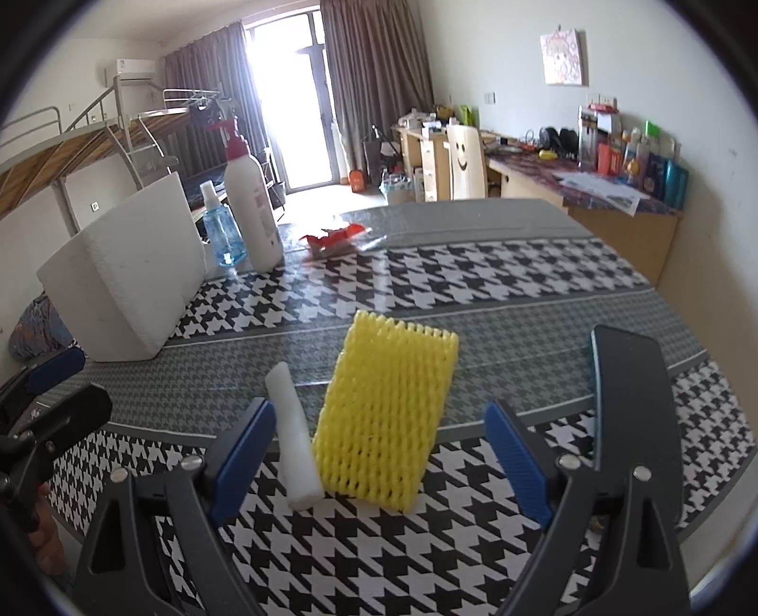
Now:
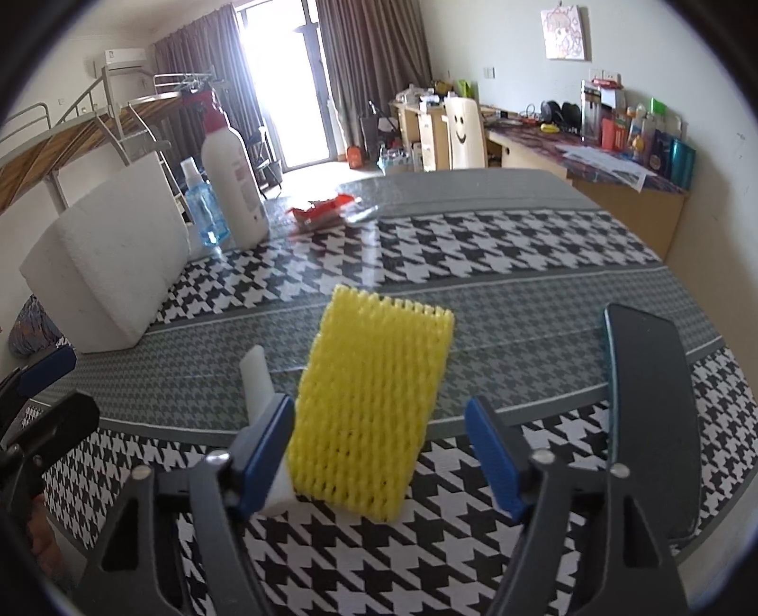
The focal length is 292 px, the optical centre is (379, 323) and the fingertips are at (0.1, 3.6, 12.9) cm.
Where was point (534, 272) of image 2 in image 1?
[529, 298]
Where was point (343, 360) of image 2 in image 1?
[364, 375]
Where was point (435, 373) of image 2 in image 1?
[443, 386]
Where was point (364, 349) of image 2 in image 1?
[382, 366]
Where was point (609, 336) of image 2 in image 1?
[595, 354]
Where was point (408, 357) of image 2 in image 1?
[420, 373]
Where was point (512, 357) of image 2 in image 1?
[508, 374]
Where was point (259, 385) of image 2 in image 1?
[286, 398]
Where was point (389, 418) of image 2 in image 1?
[405, 424]
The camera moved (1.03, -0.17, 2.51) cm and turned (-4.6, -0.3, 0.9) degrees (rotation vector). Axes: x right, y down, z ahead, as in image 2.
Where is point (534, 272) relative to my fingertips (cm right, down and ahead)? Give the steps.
Same point in image 1: (529, 298)
Lens distortion: too large to triangulate
Depth ~ 20.9 cm
Right of the camera ~ 12.5 cm
Down from the camera ~ -4.1 cm
Offset = (right, down, depth) - fingertips = (12.5, -4.1, 20.9) - (0.1, 3.6, 12.9) = (12.4, -7.7, 8.0) cm
Would closing now pinch that exact spot? no
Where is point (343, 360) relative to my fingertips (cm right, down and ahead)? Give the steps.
Same point in image 1: (364, 375)
Lens distortion: small
Without the rotation = (364, 375) rotated by (4.6, 0.3, -0.9) degrees = (366, 351)
Disparity in x = 366 - 343 = 23 px
Pixels from centre = 366 - 379 = -13 px
Depth = (focal length * move right - pixels from centre * move ahead) / disparity = (292 * 1.03 - (-13) * 2.51) / 23 = (300.76 - (-32.63)) / 23 = 333.39 / 23 = 14.5 cm
Right of the camera = (x - centre x) * depth / focal length = (343 - 379) * 14.5 / 292 = -1.8 cm
Down from the camera = (y - centre y) * depth / focal length = (360 - 323) * 14.5 / 292 = 1.8 cm
Offset = (right, down, depth) - fingertips = (-1.8, 1.8, 14.5) - (0.1, 3.6, 12.9) = (-1.9, -1.8, 1.6) cm
Would closing now pinch that exact spot? no
